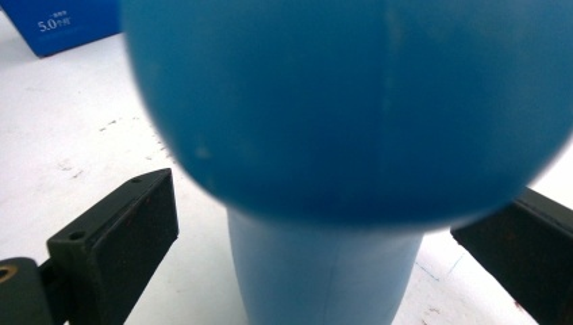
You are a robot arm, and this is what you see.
Tell me the distance from the viewpoint to pixel 42,138.
[a] 0.248 metres
[b] 0.401 metres

[a] 0.248 metres

Tell me the distance between the camera and pixel 104,109.
[a] 0.890 metres
[b] 0.274 metres
[c] 0.494 metres
[d] 0.152 metres

[b] 0.274 metres

For this image, determine the depth of pixel 47,132.
[a] 0.457 metres
[b] 0.819 metres
[c] 0.255 metres

[c] 0.255 metres

Range to pixel 120,228?
[a] 0.042 metres
[b] 0.027 metres
[c] 0.068 metres

[c] 0.068 metres

Give the depth of pixel 16,165 relative to the camera.
[a] 0.056 metres
[b] 0.090 metres
[c] 0.228 metres
[d] 0.143 metres

[c] 0.228 metres

How far does the camera sit from pixel 22,236?
[a] 0.110 metres
[b] 0.065 metres
[c] 0.039 metres
[d] 0.185 metres

[d] 0.185 metres

I want to know how far pixel 38,41 is from the camera.
[a] 0.226 metres
[b] 0.336 metres

[b] 0.336 metres

